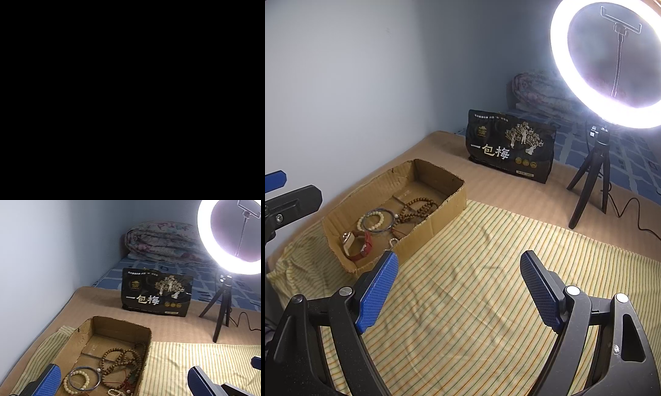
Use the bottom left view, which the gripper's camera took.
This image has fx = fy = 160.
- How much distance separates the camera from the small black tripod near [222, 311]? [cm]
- 41 centimetres
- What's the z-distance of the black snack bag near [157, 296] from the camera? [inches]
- 20 inches
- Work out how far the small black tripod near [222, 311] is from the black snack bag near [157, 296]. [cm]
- 22 centimetres
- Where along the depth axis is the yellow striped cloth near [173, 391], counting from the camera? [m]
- 0.30 metres
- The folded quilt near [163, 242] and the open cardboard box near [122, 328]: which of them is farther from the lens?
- The folded quilt
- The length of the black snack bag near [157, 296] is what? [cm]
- 24 centimetres
